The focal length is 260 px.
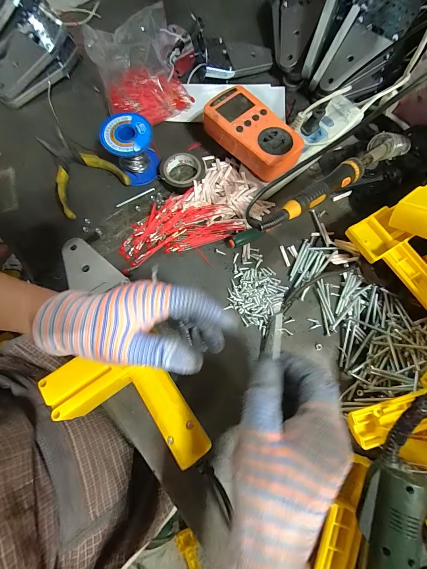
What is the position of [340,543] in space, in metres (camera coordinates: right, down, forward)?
(0.123, 0.251, 0.257)

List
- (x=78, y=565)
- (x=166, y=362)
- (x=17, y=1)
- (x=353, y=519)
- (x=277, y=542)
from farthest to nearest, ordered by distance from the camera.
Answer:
(x=17, y=1), (x=78, y=565), (x=353, y=519), (x=166, y=362), (x=277, y=542)

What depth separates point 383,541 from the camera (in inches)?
8.60

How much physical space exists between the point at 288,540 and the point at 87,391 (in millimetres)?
191

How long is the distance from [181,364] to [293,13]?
55.5 cm

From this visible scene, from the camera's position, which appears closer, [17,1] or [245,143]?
[245,143]

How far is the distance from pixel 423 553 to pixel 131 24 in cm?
66.6

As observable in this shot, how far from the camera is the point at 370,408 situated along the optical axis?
10.04 inches

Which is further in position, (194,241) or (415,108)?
(415,108)

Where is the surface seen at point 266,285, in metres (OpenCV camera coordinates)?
(0.066, 0.001, 0.331)

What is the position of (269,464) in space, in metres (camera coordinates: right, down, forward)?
(0.033, 0.105, 0.154)

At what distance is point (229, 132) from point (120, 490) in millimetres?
463

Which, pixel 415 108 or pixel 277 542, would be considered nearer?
pixel 277 542

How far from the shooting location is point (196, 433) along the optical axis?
23.9cm

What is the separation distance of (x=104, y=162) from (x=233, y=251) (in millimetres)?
214

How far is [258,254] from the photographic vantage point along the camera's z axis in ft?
1.131

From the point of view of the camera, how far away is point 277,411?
0.176 meters

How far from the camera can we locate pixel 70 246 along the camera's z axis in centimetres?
33.0

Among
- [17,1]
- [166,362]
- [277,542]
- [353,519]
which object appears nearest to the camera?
[277,542]

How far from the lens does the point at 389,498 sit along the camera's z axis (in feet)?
0.730

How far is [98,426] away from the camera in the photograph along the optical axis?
1.139ft

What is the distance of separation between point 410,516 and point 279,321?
194 millimetres

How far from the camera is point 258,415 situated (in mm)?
172
